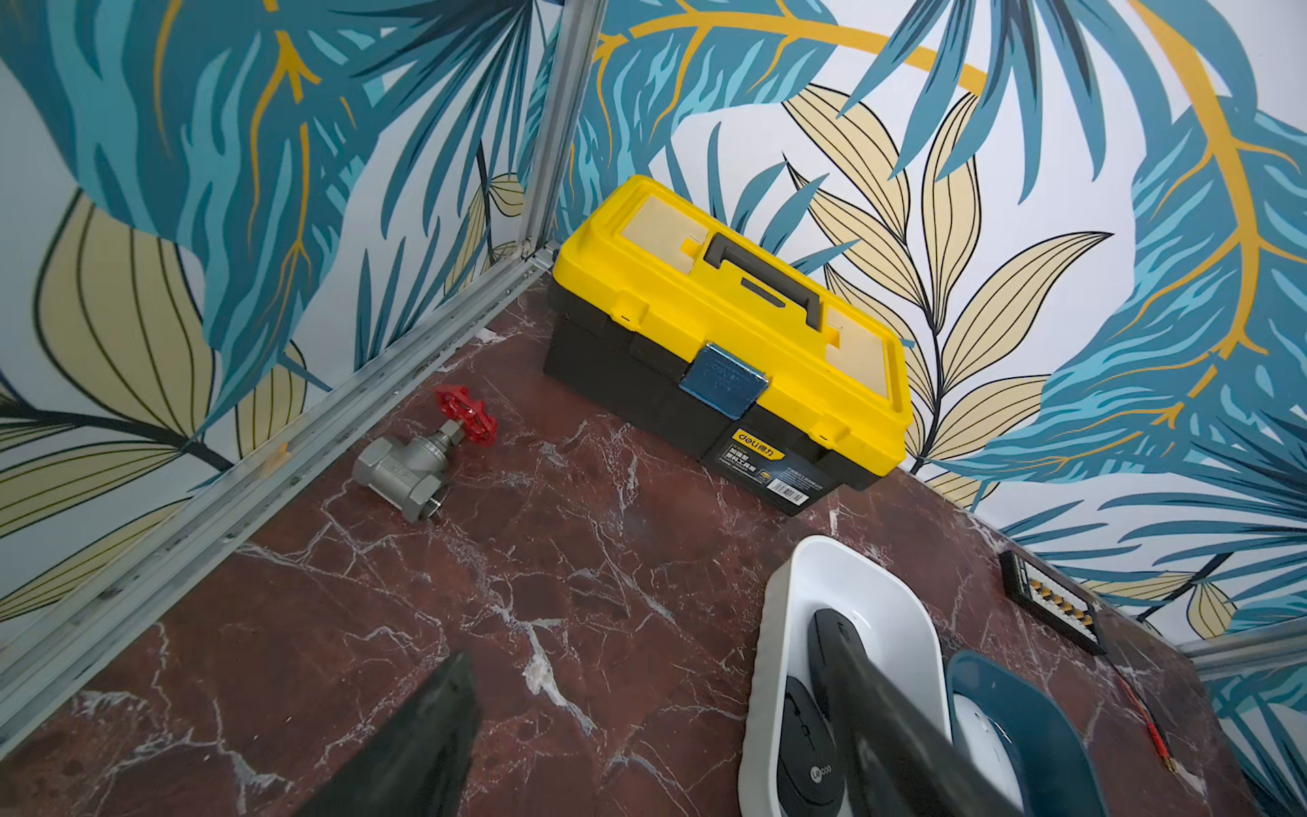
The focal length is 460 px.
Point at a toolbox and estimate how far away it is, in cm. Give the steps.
Pixel: (701, 338)
Edges: (559, 251), (900, 461)
Span in pixels = sqrt((900 - 559)**2 + (461 - 251)**2) = 400 px
Real span ~ 34.5 cm
Depth = focal length * real span / span in pixels = 460 * 34.5 / 400 = 39.7 cm
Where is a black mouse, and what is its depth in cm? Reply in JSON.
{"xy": [810, 775], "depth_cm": 35.2}
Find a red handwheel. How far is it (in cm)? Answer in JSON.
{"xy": [465, 410], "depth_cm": 39.5}
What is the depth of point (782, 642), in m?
0.371
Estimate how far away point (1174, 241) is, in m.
0.453
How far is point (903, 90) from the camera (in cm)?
45.9
